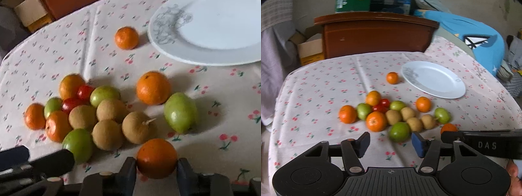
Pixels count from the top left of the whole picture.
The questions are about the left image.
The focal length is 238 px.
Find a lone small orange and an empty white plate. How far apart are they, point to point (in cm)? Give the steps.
Lone small orange: at (126, 38), depth ≈ 28.6 cm
Empty white plate: at (228, 20), depth ≈ 27.3 cm
Gap in the image plane ≈ 12.9 cm
Depth gap = 28.6 − 27.3 = 1.3 cm
Distance = √(gap in the image plane² + depth gap²) = √(12.9² + 1.3²) = 13.0 cm
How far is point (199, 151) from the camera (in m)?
0.18
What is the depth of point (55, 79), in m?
0.32
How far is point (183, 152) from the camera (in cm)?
18.3
